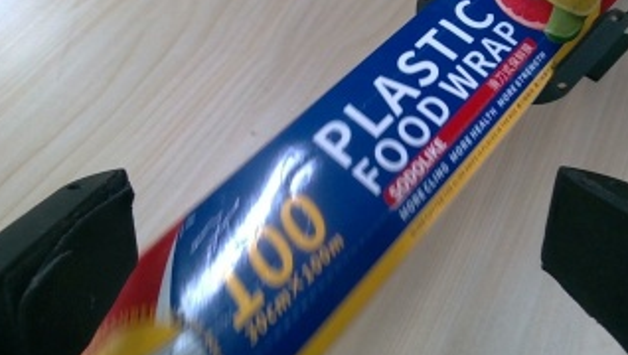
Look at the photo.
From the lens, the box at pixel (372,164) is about 13.7 cm away.
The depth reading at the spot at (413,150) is 14.1 cm.
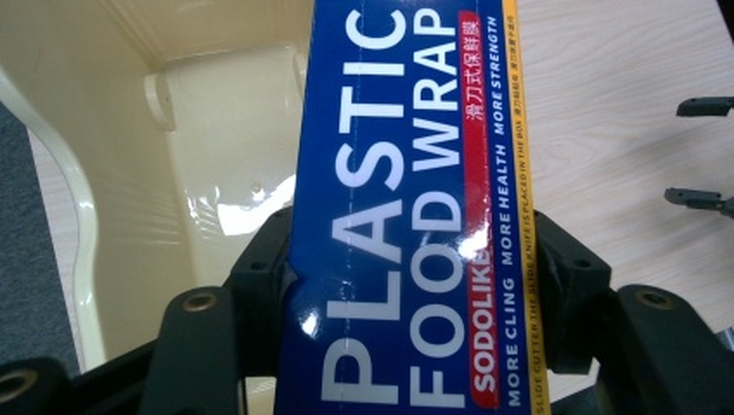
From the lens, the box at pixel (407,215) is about 8.4 cm away.
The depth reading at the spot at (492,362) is 7.5 cm.
